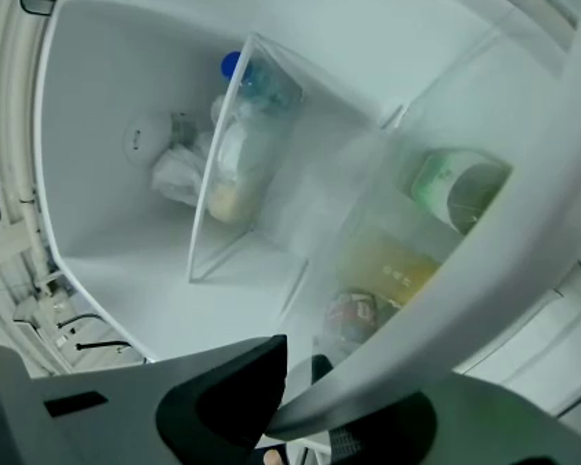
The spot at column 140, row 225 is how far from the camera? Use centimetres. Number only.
44.5
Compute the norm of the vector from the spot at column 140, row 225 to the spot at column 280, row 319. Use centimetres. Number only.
39.3
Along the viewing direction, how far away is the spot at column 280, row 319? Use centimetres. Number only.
40.2
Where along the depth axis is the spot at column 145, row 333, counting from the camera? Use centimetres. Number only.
27.3
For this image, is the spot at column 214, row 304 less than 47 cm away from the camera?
yes
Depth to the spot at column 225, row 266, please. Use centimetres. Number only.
46.2
